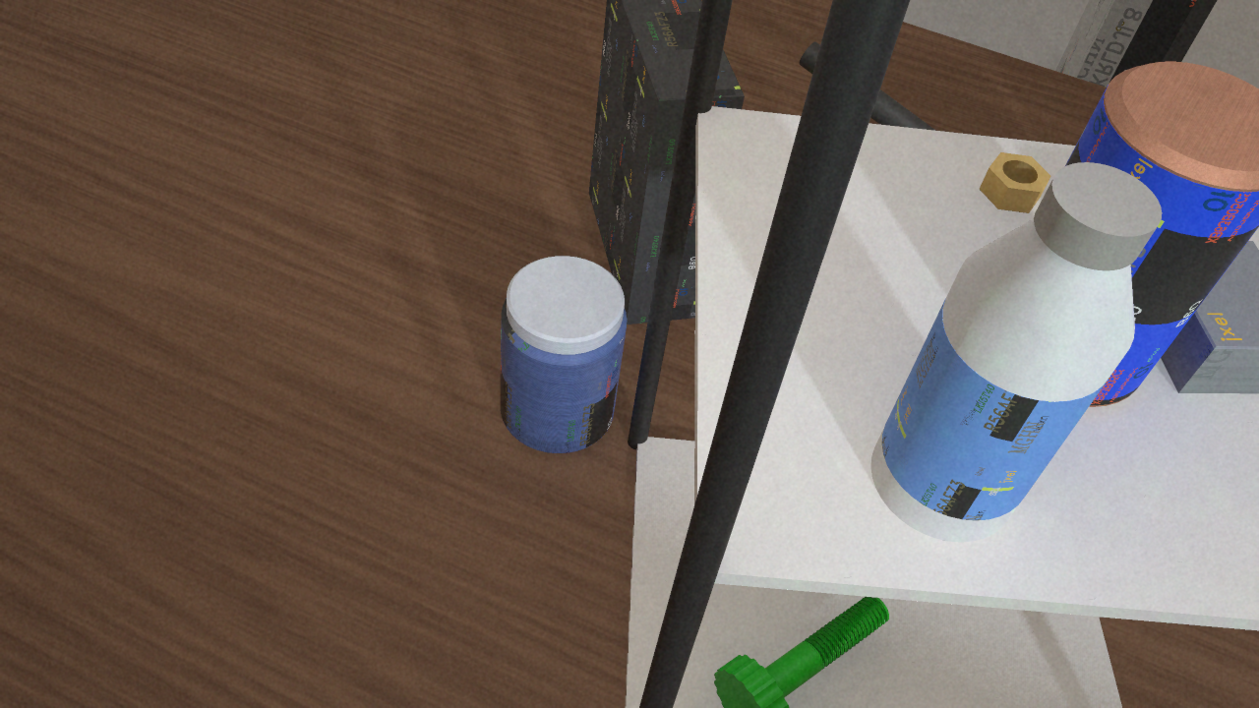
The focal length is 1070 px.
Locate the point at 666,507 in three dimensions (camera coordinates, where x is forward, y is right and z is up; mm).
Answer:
(712, 25, -102)

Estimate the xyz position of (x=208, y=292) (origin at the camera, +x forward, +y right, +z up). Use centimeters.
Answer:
(80.2, -31.6, 4.6)

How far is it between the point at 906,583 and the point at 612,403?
1.241ft

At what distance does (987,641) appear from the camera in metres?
0.672

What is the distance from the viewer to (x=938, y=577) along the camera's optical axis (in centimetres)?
37.2

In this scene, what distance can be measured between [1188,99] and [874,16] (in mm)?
221

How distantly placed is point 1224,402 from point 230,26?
0.910m

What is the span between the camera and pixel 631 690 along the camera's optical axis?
2.064 feet

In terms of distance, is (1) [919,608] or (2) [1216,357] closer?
(2) [1216,357]

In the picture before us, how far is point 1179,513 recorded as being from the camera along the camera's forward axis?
0.400 metres

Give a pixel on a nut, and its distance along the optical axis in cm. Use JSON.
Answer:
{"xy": [1014, 182], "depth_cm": 49.5}

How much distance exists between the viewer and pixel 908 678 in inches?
25.64

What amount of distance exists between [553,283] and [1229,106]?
1.330 ft

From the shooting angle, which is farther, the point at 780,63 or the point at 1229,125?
the point at 780,63

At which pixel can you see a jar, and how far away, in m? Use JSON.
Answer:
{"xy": [561, 353], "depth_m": 0.656}

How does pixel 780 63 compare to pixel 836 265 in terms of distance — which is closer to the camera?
pixel 836 265

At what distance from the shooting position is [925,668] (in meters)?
0.657

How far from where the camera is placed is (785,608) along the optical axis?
0.673m

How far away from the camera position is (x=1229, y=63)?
7.604 ft
